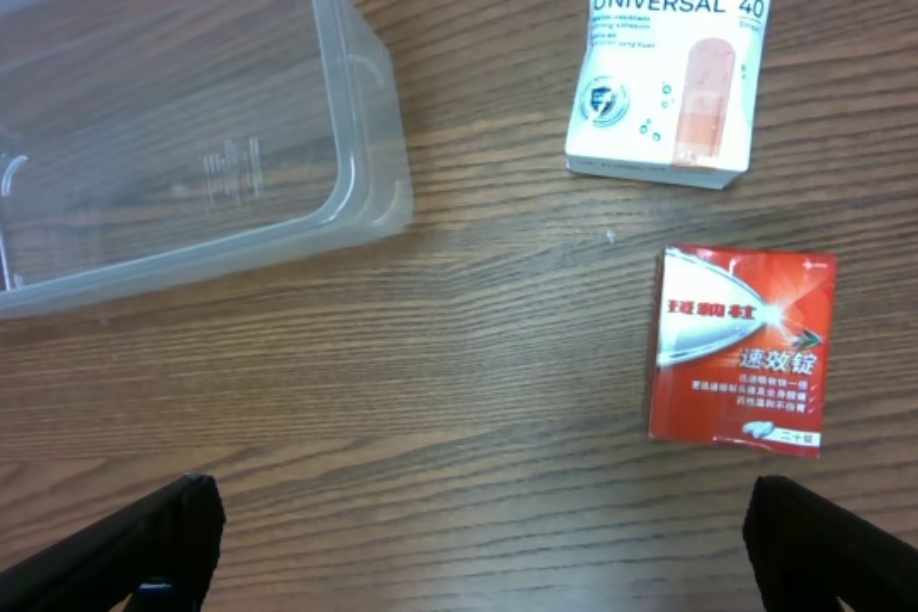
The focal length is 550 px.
on the wrist cam picture how far up or down is the white box located at <660, 128> from where the fingers aim
(in cm) No need to be exact. -> 4 centimeters up
To get my fingers lined up with the white box located at <660, 128>, which way and how far do I move sideways? (in cm) No need to be exact. -> 8 centimeters to the right
How far left/right must the TCP travel to sit in line with the container located at <169, 130>? (in cm) No need to be exact. -> 19 centimeters to the left
In 3D, how far are the fingertips from the red box located at <743, 313>? (in cm) No need to be exact. -> 19 centimeters
